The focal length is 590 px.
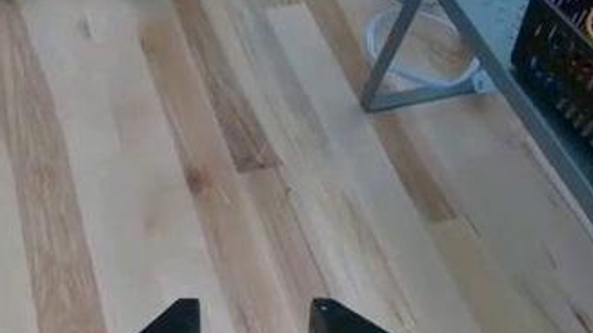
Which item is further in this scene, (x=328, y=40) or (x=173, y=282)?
(x=328, y=40)

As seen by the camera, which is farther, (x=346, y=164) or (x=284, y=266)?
(x=346, y=164)

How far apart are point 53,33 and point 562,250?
485 millimetres

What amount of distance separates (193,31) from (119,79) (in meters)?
0.094

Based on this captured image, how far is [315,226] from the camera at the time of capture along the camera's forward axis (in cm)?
47.6

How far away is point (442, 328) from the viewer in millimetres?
446

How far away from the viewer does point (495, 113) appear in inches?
23.00

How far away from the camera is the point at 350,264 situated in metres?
0.462

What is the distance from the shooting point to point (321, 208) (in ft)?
1.597

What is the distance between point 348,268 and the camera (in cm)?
46.0

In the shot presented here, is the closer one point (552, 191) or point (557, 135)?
point (557, 135)

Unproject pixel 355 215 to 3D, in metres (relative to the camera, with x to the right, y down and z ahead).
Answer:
(0.046, 0.041, 0.489)

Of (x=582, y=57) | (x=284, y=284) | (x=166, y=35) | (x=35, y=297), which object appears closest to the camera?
(x=582, y=57)

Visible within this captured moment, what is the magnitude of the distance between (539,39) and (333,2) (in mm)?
312

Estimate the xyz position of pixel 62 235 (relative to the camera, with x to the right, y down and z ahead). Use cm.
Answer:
(-17.8, 5.2, 42.7)

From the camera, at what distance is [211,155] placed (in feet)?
1.629

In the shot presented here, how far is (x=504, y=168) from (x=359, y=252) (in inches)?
6.44

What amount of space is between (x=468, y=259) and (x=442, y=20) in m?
0.269

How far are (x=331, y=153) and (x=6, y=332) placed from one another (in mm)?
299

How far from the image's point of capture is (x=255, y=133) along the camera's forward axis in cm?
51.9

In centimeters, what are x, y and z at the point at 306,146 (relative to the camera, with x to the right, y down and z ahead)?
(0.6, -1.6, 52.2)

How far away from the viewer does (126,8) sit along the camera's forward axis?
58.2 centimetres

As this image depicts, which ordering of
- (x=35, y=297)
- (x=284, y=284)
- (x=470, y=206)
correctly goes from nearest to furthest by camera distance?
(x=35, y=297) → (x=284, y=284) → (x=470, y=206)
